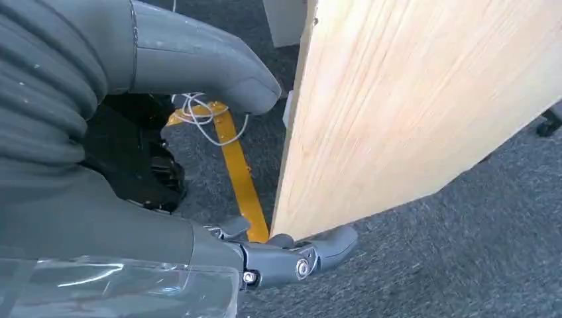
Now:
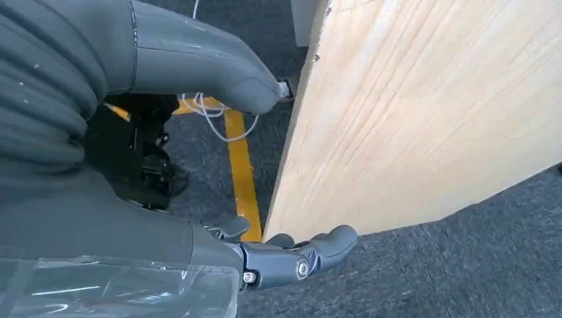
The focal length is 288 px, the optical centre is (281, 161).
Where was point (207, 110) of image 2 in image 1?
[197, 118]
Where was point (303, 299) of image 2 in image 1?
[318, 287]
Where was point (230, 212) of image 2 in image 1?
[234, 213]
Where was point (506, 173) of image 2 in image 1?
[490, 133]
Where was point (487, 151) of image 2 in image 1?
[470, 110]
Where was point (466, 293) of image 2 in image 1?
[471, 257]
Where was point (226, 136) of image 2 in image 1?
[219, 141]
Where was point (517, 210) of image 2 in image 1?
[505, 173]
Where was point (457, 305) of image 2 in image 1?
[465, 269]
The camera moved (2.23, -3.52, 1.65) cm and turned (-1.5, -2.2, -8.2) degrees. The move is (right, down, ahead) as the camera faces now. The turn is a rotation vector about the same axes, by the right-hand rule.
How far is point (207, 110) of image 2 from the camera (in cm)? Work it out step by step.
Same point in image 1: (197, 118)
Lens distortion: small
Corrected for the turn = (197, 118) rotated by (1.5, 2.2, 8.2) degrees = (216, 100)
Disparity in y = 100 - 110 = -10 px
Pixels from centre = 100 - 161 = -61 px
Depth = (focal length * move down - pixels from centre * move ahead) / disparity = (288 * (-3.52) - (-61) * 1.65) / (-10) = (-1013.76 - (-100.65)) / (-10) = -913.11 / (-10) = 91.3 cm
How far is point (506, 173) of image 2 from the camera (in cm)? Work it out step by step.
Same point in image 1: (490, 133)
Lens distortion: small
Corrected for the turn = (490, 133) rotated by (1.5, 2.2, 8.2) degrees = (510, 156)
Disparity in y = 156 - 173 = -17 px
Pixels from centre = 156 - 161 = -5 px
Depth = (focal length * move down - pixels from centre * move ahead) / disparity = (288 * (-3.52) - (-5) * 1.65) / (-17) = (-1013.76 - (-8.25)) / (-17) = -1005.51 / (-17) = 59.1 cm
